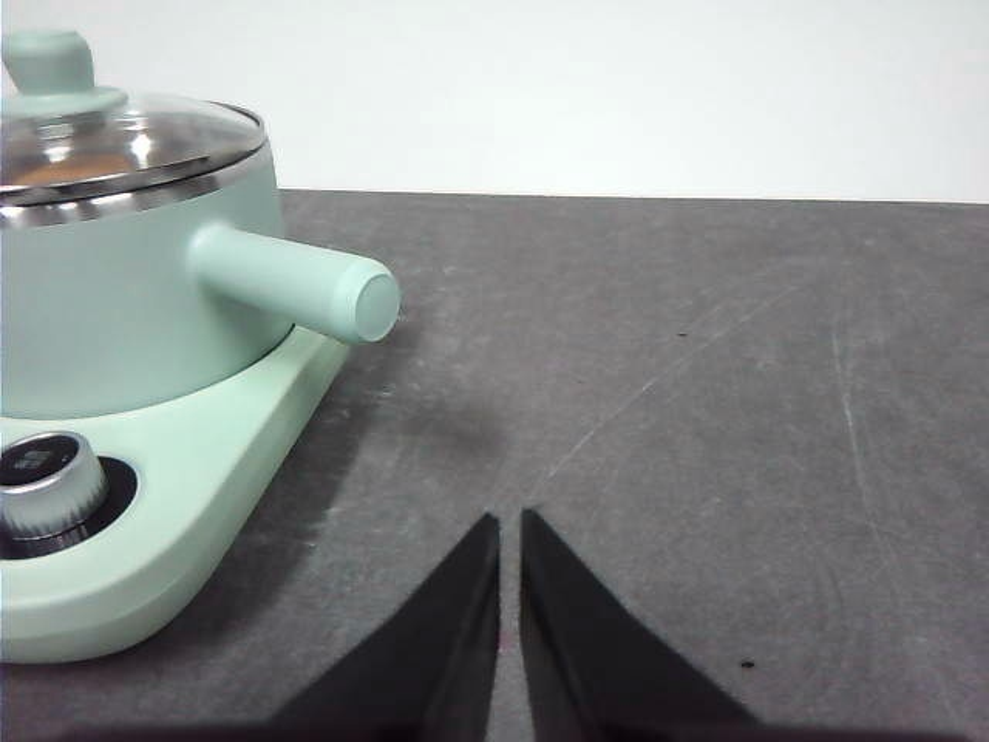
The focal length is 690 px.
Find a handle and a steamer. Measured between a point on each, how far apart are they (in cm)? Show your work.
Handle: at (295, 286), depth ≈ 25.0 cm
Steamer: at (124, 309), depth ≈ 26.8 cm
Gap across the image ≈ 7.1 cm
Depth gap = 26.8 − 25.0 = 1.8 cm
Total distance = √(gap across the image² + depth gap²) = √(7.1² + 1.8²) = 7.3 cm
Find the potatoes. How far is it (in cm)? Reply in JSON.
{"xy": [87, 166], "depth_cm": 25.1}
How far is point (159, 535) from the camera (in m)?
0.23
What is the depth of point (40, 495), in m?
0.22
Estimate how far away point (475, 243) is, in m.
0.61
